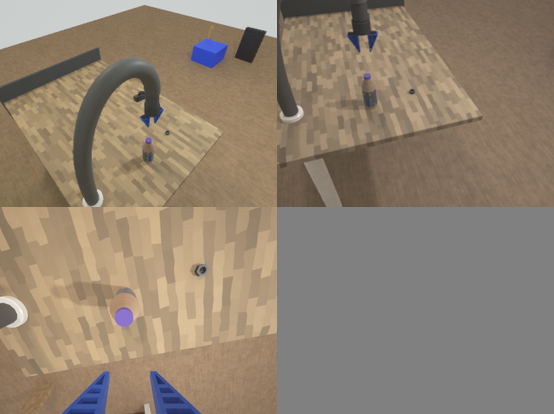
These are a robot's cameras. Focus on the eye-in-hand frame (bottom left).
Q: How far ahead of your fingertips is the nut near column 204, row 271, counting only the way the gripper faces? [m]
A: ~0.271m
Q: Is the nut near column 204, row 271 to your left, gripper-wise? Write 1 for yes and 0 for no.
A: 0
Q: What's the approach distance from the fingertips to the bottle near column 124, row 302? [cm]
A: ~14.3cm
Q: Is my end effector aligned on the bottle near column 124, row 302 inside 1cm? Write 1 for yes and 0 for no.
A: 0
